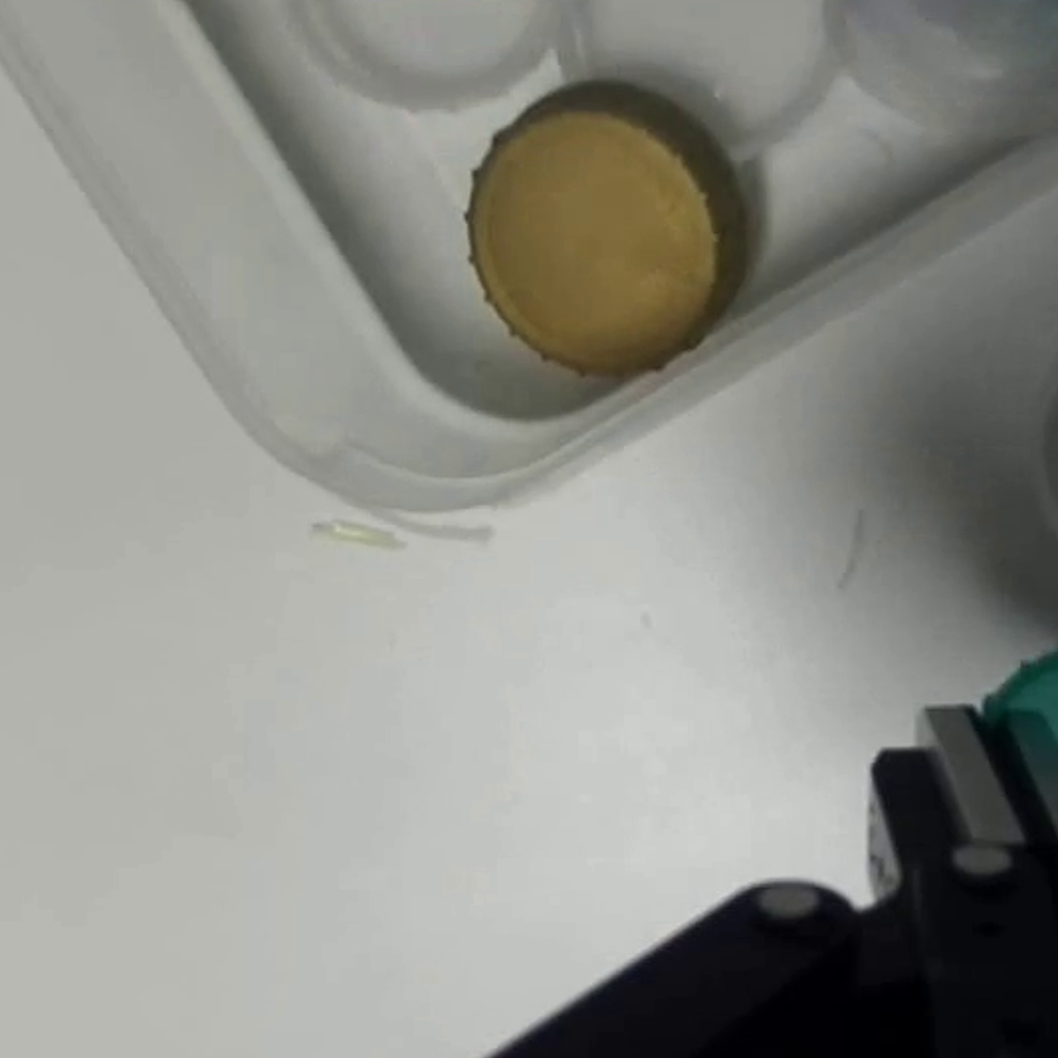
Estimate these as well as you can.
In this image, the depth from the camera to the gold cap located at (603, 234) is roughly 186 mm.
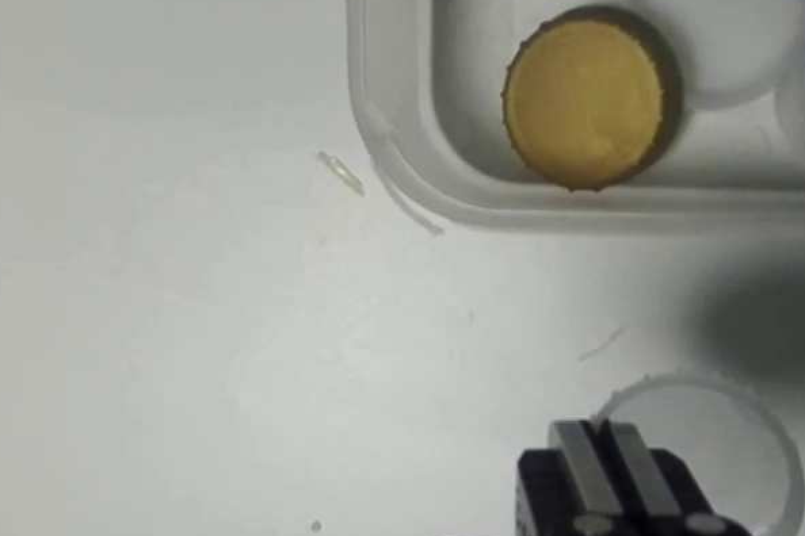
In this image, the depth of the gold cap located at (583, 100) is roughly 202 mm.
